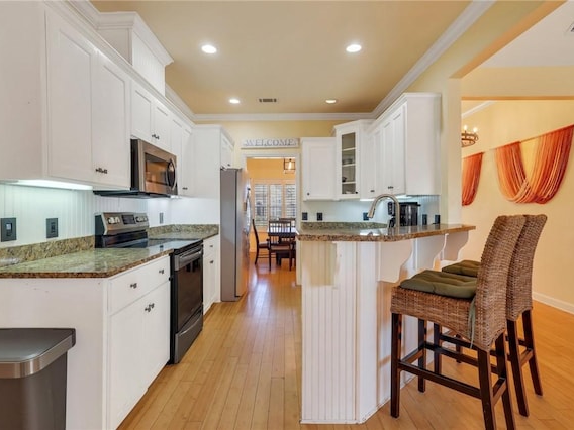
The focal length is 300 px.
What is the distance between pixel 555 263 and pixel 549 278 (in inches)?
8.0

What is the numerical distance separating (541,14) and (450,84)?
87 centimetres

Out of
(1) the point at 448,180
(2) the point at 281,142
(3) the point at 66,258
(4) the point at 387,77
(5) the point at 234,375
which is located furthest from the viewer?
(2) the point at 281,142

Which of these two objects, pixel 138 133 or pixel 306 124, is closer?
pixel 138 133

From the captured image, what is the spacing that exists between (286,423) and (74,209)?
76.1 inches

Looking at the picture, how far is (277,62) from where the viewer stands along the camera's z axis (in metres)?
3.09

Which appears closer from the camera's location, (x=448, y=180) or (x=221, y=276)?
(x=448, y=180)

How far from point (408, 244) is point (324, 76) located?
243 centimetres

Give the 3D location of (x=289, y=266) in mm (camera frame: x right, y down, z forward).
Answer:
(40, 1048, 6023)

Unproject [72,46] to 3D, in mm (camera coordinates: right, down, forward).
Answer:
(-1141, -892, 1556)

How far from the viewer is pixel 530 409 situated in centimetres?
185

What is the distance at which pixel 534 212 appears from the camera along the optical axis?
3.95 m

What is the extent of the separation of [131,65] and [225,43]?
88 centimetres

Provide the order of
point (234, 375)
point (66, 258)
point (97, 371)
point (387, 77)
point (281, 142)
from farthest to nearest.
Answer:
1. point (281, 142)
2. point (387, 77)
3. point (234, 375)
4. point (66, 258)
5. point (97, 371)

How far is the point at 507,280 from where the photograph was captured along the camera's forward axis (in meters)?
1.73

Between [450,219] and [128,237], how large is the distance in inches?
111

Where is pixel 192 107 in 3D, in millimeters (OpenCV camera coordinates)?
(-1422, -1611, 4446)

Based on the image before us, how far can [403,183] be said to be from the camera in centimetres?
294

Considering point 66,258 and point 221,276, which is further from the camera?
point 221,276

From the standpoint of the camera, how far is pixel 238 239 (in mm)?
3925

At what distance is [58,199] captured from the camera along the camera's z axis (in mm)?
1894

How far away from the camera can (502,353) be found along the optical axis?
1.58 meters

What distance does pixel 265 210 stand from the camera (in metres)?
8.38
